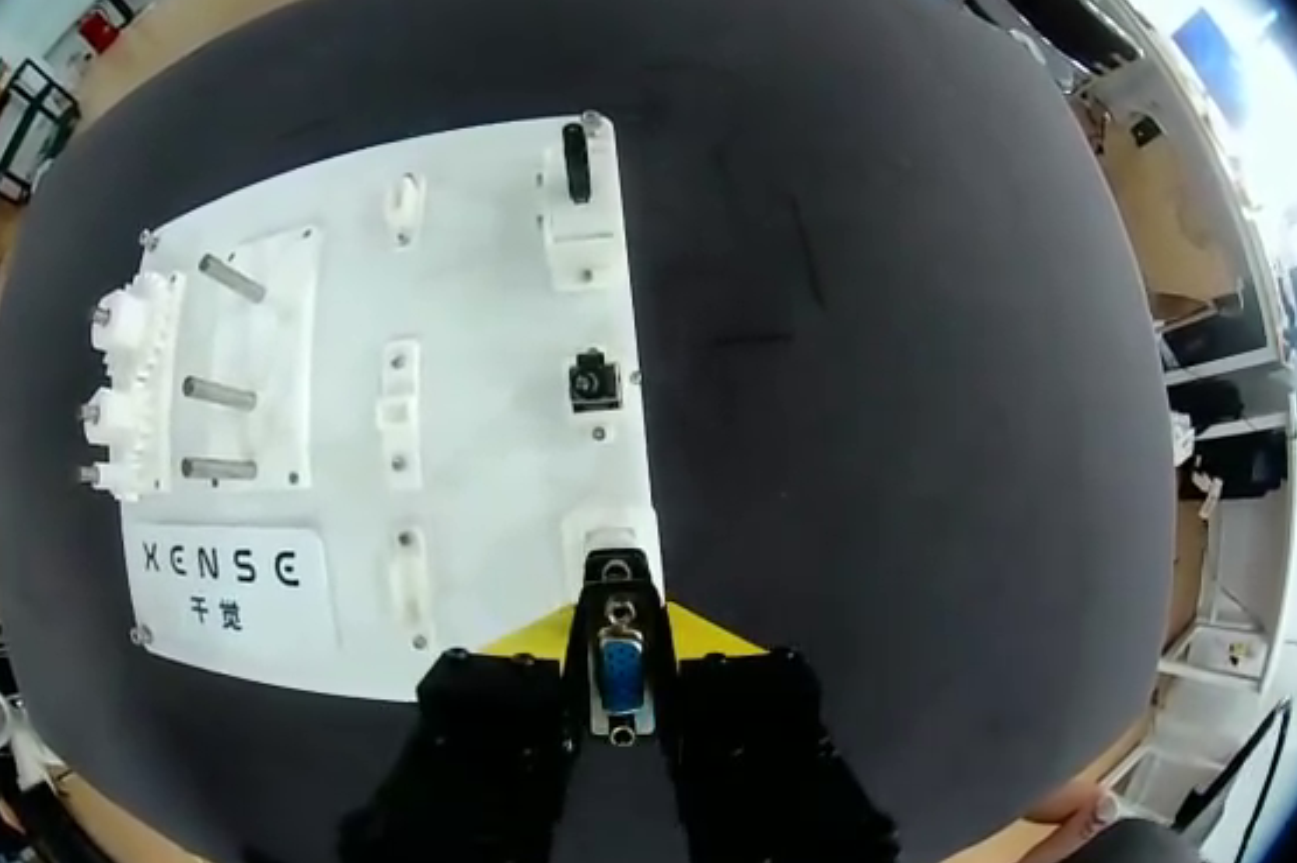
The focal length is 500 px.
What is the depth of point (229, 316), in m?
0.167
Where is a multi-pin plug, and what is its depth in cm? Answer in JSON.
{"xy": [617, 682], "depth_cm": 9.2}
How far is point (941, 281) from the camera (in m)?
0.215
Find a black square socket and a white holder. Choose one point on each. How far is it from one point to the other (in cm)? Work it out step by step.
Black square socket: pixel (593, 381), depth ≈ 16.4 cm
White holder: pixel (586, 255), depth ≈ 17.7 cm
Offset across the image ≈ 5.0 cm
Depth offset = 17.7 − 16.4 = 1.3 cm
Total distance = √(offset across the image² + depth offset²) = √(5.0² + 1.3²) = 5.2 cm
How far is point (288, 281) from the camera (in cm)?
17.2
